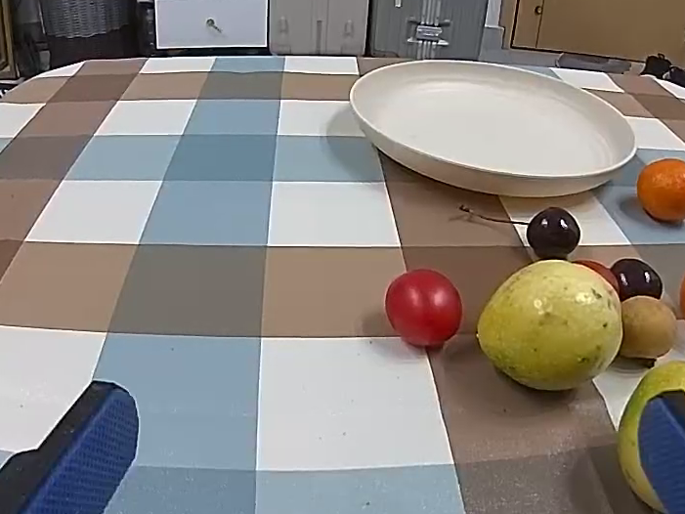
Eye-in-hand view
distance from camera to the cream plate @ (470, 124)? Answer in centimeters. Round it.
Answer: 48 centimeters
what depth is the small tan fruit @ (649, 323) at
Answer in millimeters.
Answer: 254 millimeters
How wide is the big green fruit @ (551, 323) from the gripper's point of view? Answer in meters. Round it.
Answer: 0.06 meters
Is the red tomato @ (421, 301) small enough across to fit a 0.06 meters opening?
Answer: Yes
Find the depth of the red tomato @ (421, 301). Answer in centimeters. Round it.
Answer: 26 centimeters
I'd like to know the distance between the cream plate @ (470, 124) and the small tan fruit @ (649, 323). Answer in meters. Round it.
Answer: 0.27 meters
